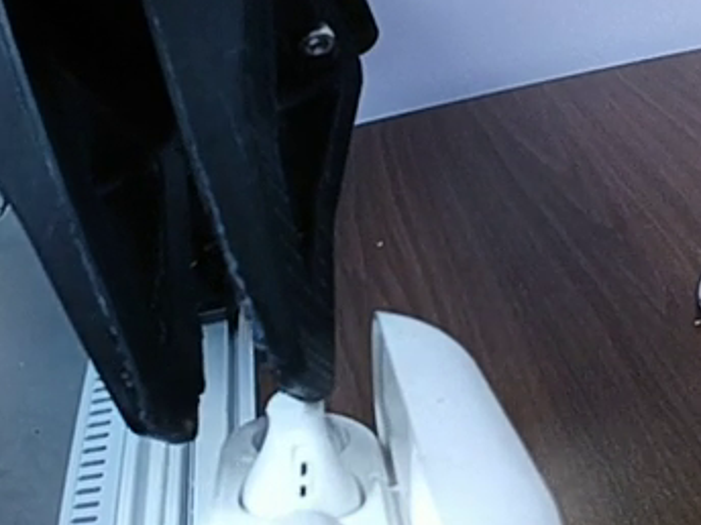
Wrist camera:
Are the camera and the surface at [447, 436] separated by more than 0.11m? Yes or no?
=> No.
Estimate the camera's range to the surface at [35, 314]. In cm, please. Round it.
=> It's 55cm away.
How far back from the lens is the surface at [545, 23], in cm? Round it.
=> 71cm or so.
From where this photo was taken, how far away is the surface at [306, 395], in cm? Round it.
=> Close to 9cm.
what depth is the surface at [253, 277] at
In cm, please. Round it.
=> Roughly 8cm.
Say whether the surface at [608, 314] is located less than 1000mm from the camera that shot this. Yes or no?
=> Yes.
